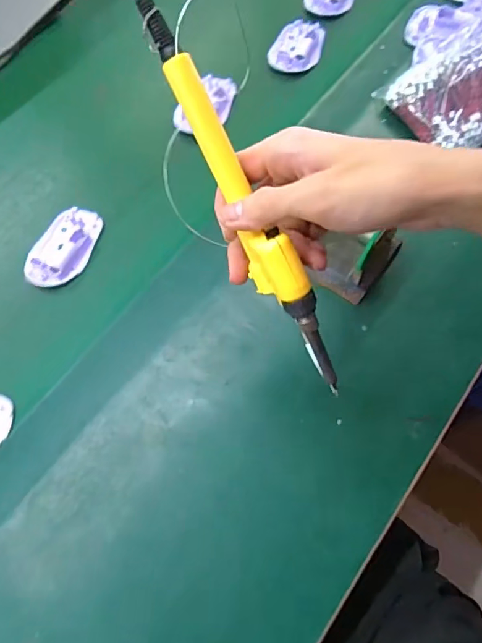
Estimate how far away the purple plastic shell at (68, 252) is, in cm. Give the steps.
Opposite edges: (95, 211), (35, 286)
True size ≈ 10.1 cm
Apparent size = √((95 - 35)² + (286 - 211)²) = 96 px
Focal length ≈ 470 px
Distance = focal length · true size / apparent size = 470 · 10.1 / 96 = 49.4 cm
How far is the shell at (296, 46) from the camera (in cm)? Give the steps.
Opposite edges: (270, 47), (323, 47)
True size ≈ 6.7 cm
Apparent size = 323 - 270 = 53 px
Distance = focal length · true size / apparent size = 470 · 6.7 / 53 = 59.4 cm
